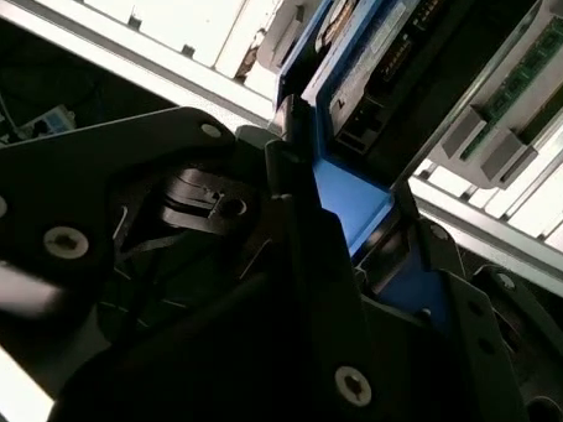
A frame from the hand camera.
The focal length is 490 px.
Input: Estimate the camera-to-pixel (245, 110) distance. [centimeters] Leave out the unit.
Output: 35.7
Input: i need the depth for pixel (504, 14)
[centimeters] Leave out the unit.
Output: 11.2
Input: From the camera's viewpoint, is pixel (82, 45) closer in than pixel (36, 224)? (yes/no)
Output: no
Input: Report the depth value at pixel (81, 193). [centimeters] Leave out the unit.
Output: 7.8
